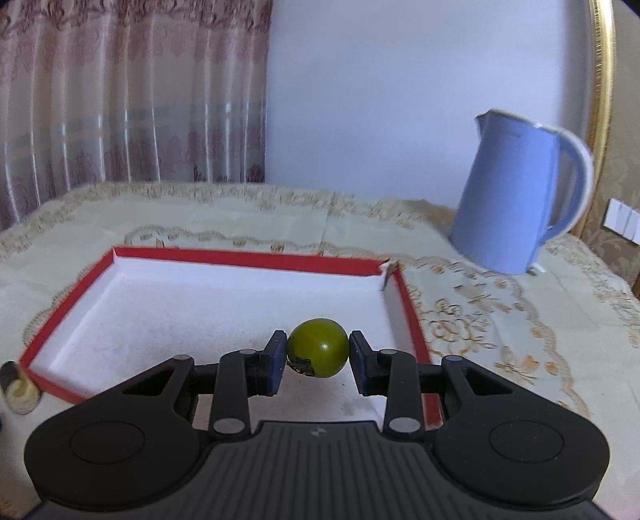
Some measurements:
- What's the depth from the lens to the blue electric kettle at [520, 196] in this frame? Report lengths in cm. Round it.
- ~33 centimeters
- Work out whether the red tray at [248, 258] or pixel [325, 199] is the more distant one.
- pixel [325, 199]
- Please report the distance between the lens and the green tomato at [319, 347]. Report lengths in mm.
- ~127 millimeters
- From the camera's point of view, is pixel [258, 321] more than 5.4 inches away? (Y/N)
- Y
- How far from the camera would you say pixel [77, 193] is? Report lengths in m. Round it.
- ~0.53 meters
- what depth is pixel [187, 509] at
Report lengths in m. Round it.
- ~0.03 meters
